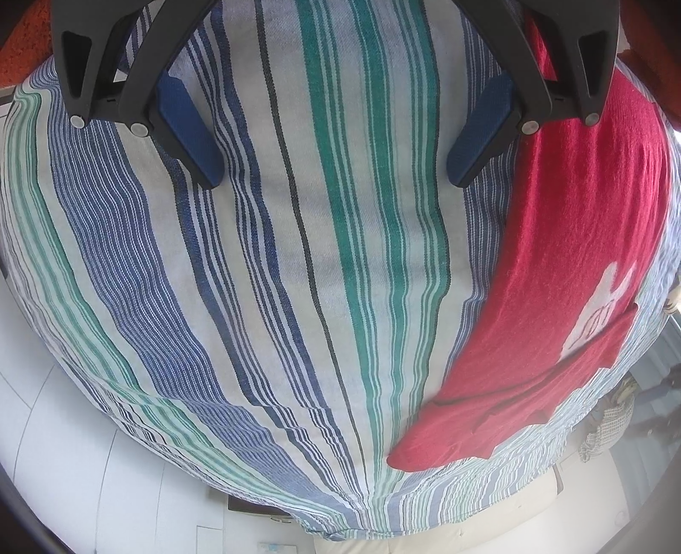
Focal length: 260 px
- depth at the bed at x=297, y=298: 12.1 centimetres
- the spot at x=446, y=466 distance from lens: 34.1 centimetres
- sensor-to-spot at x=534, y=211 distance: 10.3 centimetres
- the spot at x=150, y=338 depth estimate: 12.1 centimetres
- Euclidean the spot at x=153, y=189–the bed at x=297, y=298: 8.4 centimetres
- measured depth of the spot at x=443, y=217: 11.1 centimetres
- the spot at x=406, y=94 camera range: 8.5 centimetres
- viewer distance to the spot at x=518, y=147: 9.5 centimetres
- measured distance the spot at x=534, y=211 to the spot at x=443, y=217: 5.2 centimetres
